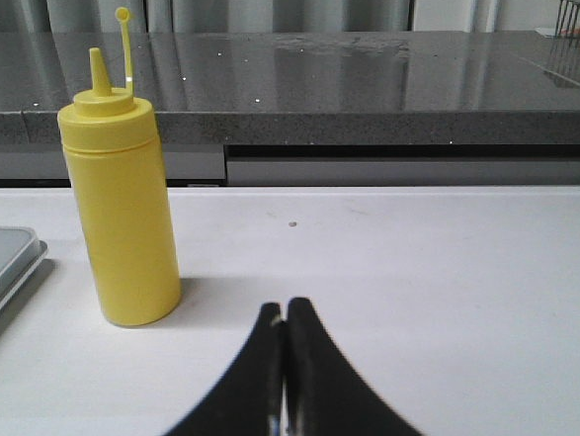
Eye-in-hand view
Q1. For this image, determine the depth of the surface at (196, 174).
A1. approximately 60.2 cm

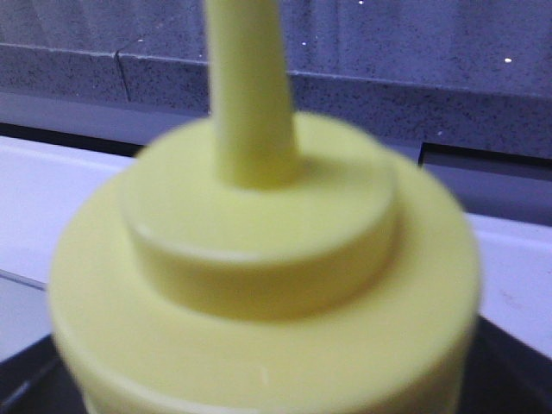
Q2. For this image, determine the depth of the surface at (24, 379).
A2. approximately 6.9 cm

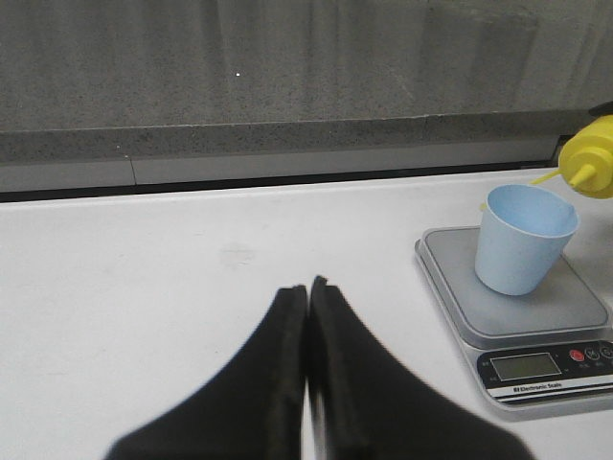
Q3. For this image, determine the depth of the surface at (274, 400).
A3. approximately 6.8 cm

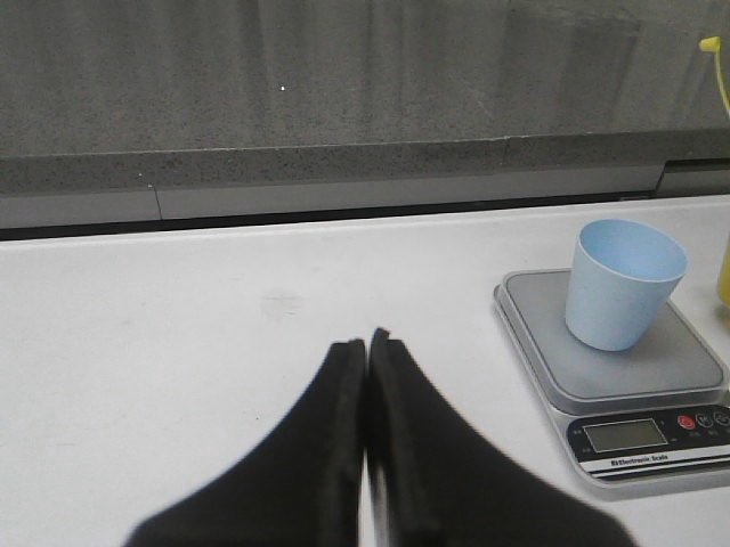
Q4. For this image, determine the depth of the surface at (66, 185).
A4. approximately 55.1 cm

